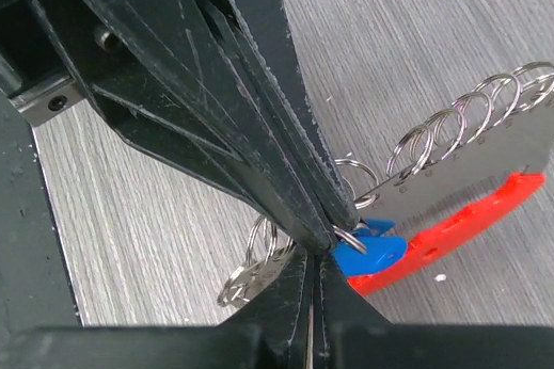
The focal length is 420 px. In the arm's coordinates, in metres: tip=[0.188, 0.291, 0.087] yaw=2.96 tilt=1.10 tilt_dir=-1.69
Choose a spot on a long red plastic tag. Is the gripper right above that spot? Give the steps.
Long red plastic tag: at (462, 227)
Going straight down, the gripper lands at: (311, 261)
Error right in the picture ~ 0.059 m
Error up in the picture ~ 0.017 m
Picture right, in the arm's axes = (cos(yaw), sin(yaw)) = (cos(2.96), sin(2.96)) = (-0.984, 0.181)
Picture up, in the arm's axes = (-sin(yaw), cos(yaw)) = (-0.181, -0.984)
Move = error right * picture right + error up * picture up = 0.059 * (-0.984, 0.181) + 0.017 * (-0.181, -0.984) = (-0.061, -0.006) m
Target = tip + move = (0.188, 0.291) + (-0.061, -0.006) = (0.127, 0.285) m
Distance to move = sqrt((-0.061)**2 + (-0.006)**2) = 0.061 m
Lined up (within 0.02 m)? 0.061 >= 0.02, so no
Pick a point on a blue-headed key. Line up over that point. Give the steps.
Blue-headed key: at (375, 256)
Going straight down, the gripper lands at: (311, 261)
Error right in the picture ~ 0.022 m
Error up in the picture ~ 0.000 m
Picture right, in the arm's axes = (cos(yaw), sin(yaw)) = (cos(2.96), sin(2.96)) = (-0.984, 0.181)
Picture up, in the arm's axes = (-sin(yaw), cos(yaw)) = (-0.181, -0.984)
Move = error right * picture right + error up * picture up = 0.022 * (-0.984, 0.181) + 0.000 * (-0.181, -0.984) = (-0.022, 0.004) m
Target = tip + move = (0.188, 0.291) + (-0.022, 0.004) = (0.166, 0.295) m
Distance to move = sqrt((-0.022)**2 + 0.004**2) = 0.022 m
Lined up before moving (within 0.02 m)? 0.022 >= 0.02, so no
